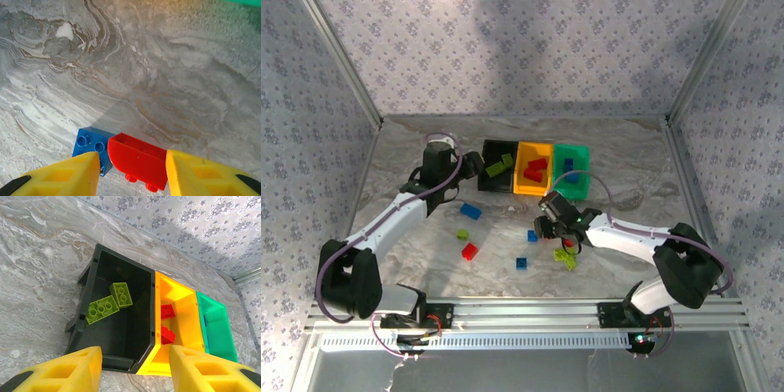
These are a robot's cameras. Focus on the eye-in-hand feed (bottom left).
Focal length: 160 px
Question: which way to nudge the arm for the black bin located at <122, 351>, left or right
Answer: left

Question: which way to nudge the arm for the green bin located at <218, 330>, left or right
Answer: right

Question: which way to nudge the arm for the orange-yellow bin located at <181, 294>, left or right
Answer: right

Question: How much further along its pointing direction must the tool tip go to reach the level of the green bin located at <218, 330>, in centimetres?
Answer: about 25.8 cm

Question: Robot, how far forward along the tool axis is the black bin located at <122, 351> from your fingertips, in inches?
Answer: about 5.9 in

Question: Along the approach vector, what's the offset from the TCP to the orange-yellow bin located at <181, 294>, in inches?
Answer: about 10.2 in

